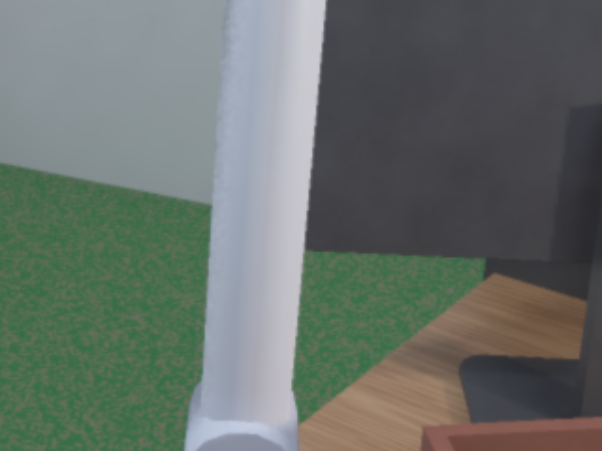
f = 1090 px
<question>For this image, is the camera closer to the spot at pixel column 290, row 83 or not, when compared with the monitor near column 563, row 47? Answer in JSON.</question>
<answer>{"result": true}</answer>
<question>For this image, is the camera closer to the spot at pixel column 123, row 264 or not, when compared with the spot at pixel column 475, row 202? Answer in JSON.</question>
<answer>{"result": false}</answer>
<question>What's the range from the camera to the spot at pixel column 525, row 117, in centimetres? Answer in JSON.</question>
<answer>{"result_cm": 83.9}</answer>
<question>What's the length of the vector from the spot at pixel column 475, row 202 to the monitor near column 563, row 47, in centimetres? Answer in JSON.</question>
<answer>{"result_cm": 13.6}</answer>
<question>If you stretched a string from the spot at pixel column 123, row 264 straight to the spot at pixel column 290, row 83, how long would it be, in centimetres? Answer in JSON.</question>
<answer>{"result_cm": 237.6}</answer>
<question>what depth is the spot at pixel column 318, row 108 at
(in centimetres) Answer in JSON.</question>
<answer>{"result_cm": 83.6}</answer>
